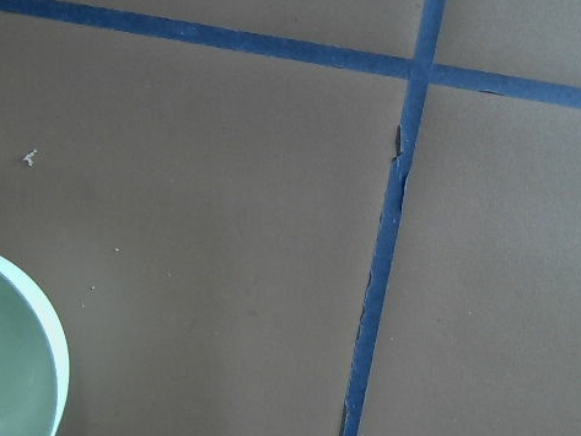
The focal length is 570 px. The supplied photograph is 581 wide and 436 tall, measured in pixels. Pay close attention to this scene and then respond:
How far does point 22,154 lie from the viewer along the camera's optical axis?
287 millimetres

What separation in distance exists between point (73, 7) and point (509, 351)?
0.924 feet

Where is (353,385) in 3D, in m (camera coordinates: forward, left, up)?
(0.297, -0.033, -0.088)

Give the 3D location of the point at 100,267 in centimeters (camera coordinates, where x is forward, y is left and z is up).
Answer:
(29.1, 9.9, -2.6)

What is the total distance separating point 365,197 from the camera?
11.43 inches

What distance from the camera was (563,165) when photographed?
0.290 m

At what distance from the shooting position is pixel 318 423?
0.978 ft

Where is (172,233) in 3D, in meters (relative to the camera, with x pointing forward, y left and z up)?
(0.290, 0.061, -0.008)

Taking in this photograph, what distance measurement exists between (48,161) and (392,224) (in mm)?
179

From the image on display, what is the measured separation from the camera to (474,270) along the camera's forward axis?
29.4cm

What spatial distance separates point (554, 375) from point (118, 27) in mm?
284

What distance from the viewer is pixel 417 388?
0.976 ft

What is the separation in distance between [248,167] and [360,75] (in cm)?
7.2

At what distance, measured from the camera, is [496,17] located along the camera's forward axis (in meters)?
0.285

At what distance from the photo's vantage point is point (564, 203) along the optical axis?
29.2 centimetres

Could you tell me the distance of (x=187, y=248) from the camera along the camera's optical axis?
11.45 inches

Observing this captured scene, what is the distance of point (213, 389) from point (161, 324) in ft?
0.145

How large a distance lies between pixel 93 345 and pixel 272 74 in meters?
0.169
